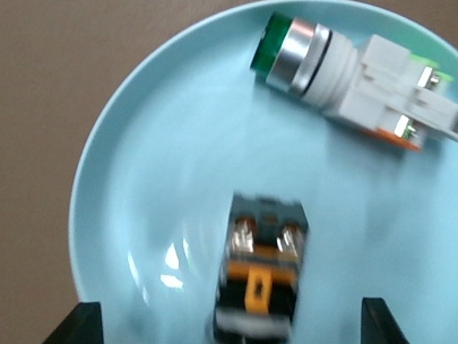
**Question:** Say how far the tool tip is from the light blue plate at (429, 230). Answer in inches. Digits only.
**Answer:** 3.6

